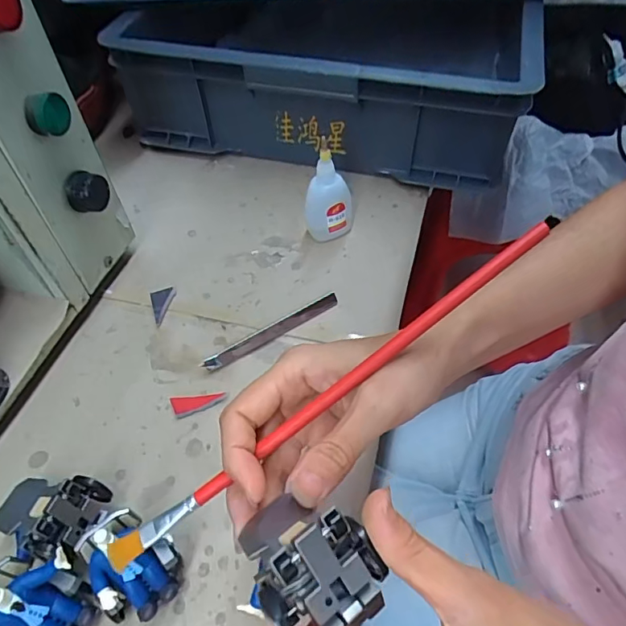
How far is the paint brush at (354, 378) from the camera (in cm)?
24.0
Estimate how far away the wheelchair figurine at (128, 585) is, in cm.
28.7
